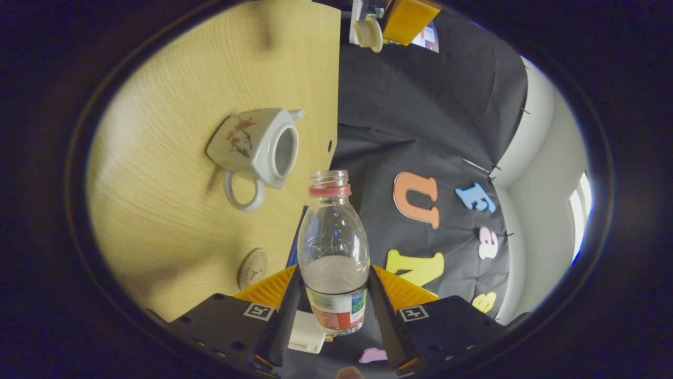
The depth of the spot at pixel (303,237) is 12.4 cm.
The spot at pixel (378,183) sits 84.4 cm from the camera.
Checking the spot at pixel (355,131) against the spot at pixel (455,281), the farther from the camera turns out to be the spot at pixel (355,131).
In camera coordinates, the spot at pixel (395,95) has a depth of 76.0 cm.
